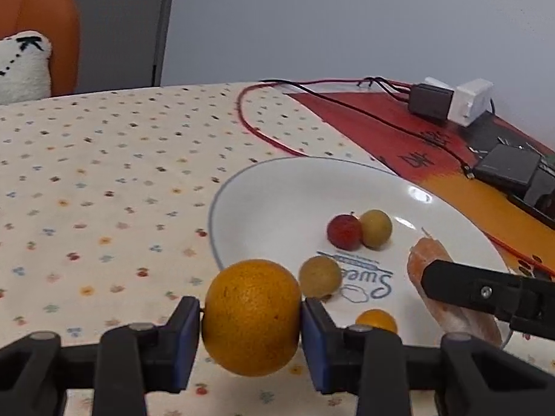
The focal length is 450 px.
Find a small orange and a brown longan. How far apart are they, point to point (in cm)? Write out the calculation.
Small orange: pixel (251, 318), depth: about 13.5 cm
Brown longan: pixel (375, 228), depth: about 31.2 cm
Difference across the image: about 8.9 cm
Depth difference = 31.2 - 13.5 = 17.7 cm
Distance = sqrt(difference across the image^2 + depth difference^2) = sqrt(8.9^2 + 17.7^2) = 19.8 cm
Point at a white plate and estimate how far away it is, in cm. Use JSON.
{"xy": [259, 191], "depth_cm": 31.0}
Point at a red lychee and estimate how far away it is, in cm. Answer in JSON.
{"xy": [344, 231], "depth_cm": 30.7}
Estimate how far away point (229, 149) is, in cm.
41.9
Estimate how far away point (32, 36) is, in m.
0.700
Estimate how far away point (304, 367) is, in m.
0.229
